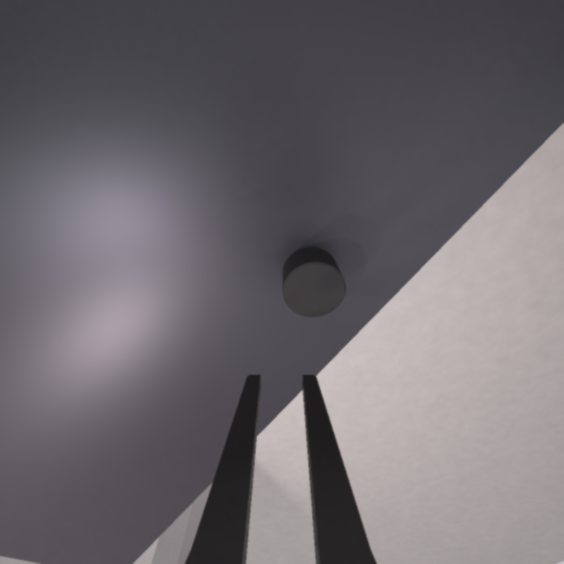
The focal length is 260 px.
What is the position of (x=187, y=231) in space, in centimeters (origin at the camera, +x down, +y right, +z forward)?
(-3.0, -5.5, 15.1)

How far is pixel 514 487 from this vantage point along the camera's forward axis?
6.236ft

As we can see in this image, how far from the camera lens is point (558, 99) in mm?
122

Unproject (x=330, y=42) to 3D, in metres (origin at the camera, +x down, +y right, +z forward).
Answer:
(-0.104, 0.021, 0.112)

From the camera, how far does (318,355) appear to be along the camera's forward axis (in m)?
0.195

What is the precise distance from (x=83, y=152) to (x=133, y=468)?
0.295 metres

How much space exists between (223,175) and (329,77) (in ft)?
0.221

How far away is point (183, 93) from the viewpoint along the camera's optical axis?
0.120m

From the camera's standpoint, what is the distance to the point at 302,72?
11.7cm

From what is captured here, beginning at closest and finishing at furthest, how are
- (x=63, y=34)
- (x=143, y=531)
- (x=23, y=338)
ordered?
(x=63, y=34), (x=23, y=338), (x=143, y=531)

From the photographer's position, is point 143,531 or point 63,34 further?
point 143,531

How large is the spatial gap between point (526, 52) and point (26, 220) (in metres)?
0.264

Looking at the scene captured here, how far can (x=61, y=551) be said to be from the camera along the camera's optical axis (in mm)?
360

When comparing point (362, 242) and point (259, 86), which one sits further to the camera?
point (362, 242)

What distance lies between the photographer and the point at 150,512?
1.011ft

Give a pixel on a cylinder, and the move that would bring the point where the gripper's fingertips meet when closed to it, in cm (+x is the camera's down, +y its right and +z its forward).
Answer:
(312, 282), offset (-4.5, 1.7, 1.7)

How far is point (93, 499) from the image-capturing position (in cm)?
29.3
